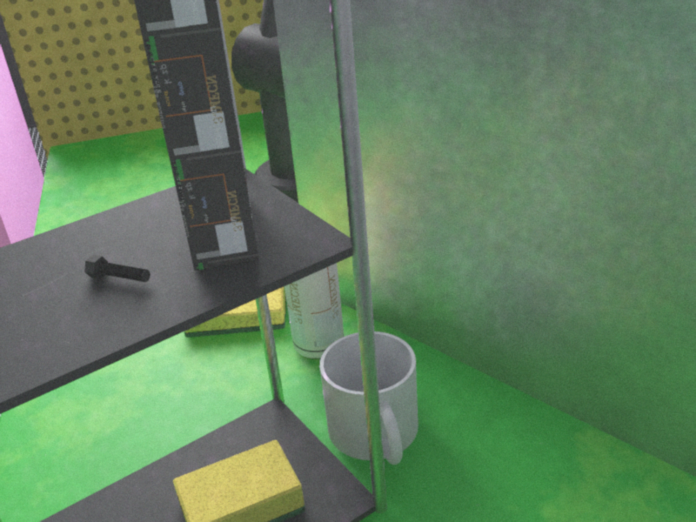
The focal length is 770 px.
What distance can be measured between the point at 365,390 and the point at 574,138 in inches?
9.26

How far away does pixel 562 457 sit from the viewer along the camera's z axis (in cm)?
64.7

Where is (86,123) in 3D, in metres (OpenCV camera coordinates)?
(-0.439, -0.231, 1.290)

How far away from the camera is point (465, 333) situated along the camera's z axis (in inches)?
28.90

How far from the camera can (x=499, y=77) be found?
577 mm

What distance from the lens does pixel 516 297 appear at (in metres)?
0.67

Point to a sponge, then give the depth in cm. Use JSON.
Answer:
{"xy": [243, 488], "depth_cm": 59.7}

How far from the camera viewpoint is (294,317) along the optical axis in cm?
75.4

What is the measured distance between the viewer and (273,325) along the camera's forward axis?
0.82m

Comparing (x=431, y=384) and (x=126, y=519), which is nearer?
(x=126, y=519)

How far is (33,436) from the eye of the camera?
0.72 metres

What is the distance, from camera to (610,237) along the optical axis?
573mm

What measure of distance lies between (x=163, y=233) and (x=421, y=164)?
25.6 cm

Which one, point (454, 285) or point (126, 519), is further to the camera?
point (454, 285)

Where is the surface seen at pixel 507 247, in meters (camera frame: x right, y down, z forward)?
(0.135, -0.011, 0.648)

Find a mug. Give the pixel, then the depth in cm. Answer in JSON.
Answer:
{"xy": [351, 403], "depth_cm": 62.8}

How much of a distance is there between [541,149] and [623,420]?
0.799 ft

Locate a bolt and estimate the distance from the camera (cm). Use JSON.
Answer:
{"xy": [114, 270], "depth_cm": 46.2}

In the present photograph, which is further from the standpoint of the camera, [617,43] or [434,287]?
[434,287]

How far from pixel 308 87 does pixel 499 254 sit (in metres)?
0.24
